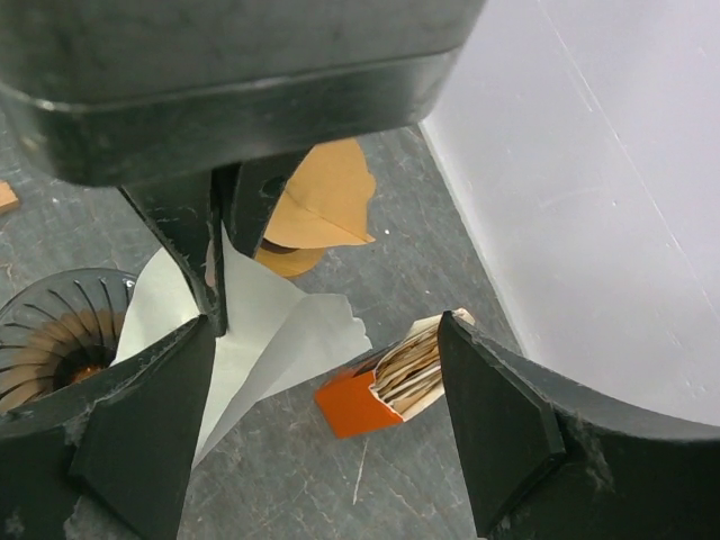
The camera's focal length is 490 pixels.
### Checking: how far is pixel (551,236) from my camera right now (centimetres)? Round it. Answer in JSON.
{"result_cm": 68}

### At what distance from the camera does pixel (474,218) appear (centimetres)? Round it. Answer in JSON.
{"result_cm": 76}

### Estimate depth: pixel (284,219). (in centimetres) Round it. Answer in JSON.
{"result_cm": 36}

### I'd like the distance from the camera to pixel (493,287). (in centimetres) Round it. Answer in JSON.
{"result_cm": 73}

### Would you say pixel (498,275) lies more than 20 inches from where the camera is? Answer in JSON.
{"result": true}

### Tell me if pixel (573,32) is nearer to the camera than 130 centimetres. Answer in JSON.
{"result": true}

